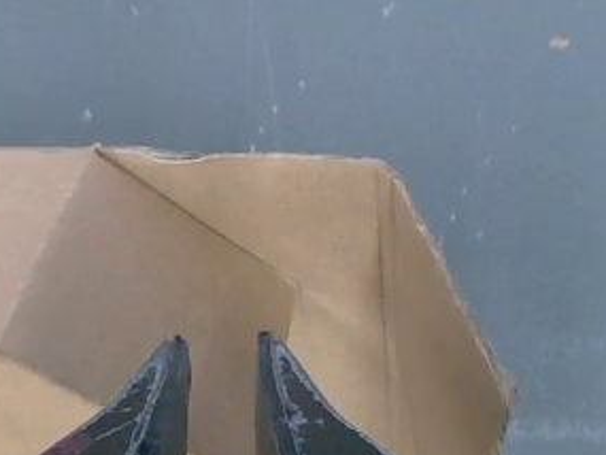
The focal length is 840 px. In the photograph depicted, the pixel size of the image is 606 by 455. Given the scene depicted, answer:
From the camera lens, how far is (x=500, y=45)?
37.2cm

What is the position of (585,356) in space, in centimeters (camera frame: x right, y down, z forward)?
(11.2, 5.1, 33.9)

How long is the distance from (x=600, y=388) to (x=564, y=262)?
52 millimetres

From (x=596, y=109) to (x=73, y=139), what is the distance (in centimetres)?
22.8

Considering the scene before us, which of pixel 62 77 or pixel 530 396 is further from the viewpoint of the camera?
pixel 62 77

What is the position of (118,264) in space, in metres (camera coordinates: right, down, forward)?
(-0.038, 0.008, 0.171)

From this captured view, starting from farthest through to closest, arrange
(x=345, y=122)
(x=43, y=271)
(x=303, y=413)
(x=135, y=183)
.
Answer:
(x=345, y=122)
(x=135, y=183)
(x=43, y=271)
(x=303, y=413)

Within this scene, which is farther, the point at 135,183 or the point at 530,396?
the point at 530,396

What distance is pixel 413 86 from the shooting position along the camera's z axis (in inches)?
14.55

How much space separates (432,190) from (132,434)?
274mm

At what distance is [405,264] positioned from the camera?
177 millimetres

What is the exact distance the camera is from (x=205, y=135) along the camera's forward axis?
1.211 ft

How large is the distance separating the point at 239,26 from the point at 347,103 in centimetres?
6.2

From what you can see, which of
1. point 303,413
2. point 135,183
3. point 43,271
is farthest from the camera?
point 135,183

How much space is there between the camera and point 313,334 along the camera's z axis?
0.21 meters

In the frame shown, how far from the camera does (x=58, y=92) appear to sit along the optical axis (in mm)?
378

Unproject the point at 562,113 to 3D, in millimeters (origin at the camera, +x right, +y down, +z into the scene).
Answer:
(110, -48, 363)

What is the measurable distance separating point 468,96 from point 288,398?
27.6 cm

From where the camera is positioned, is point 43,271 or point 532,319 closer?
point 43,271

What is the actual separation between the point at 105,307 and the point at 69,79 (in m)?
0.24

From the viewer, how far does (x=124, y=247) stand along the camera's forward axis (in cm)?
17.4

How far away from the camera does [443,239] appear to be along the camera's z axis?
0.35 meters

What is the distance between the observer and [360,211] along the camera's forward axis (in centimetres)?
17.7
